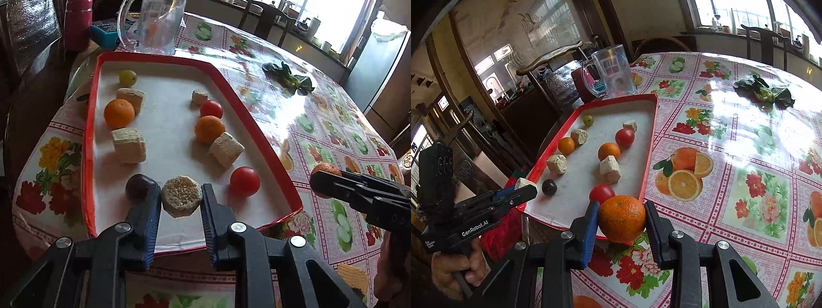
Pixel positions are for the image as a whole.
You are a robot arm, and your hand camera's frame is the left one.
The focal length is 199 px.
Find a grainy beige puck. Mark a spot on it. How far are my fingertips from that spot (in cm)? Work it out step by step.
Where the fingertips would meet: at (179, 190), depth ≈ 13.1 cm
Grainy beige puck: at (181, 196), depth ≈ 10.4 cm
Ahead = object depth - fingertip depth = 10.4 - 13.1 = -2.7 cm
Right of the fingertips ≈ 0.2 cm
Down from the fingertips ≈ -0.4 cm
Total distance = sqrt(ahead^2 + right^2 + down^2) = sqrt((-2.7)^2 + 0.2^2 + (-0.4)^2) = 2.7 cm
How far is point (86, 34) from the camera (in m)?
0.384
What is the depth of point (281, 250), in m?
0.065
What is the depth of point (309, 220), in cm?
19.8
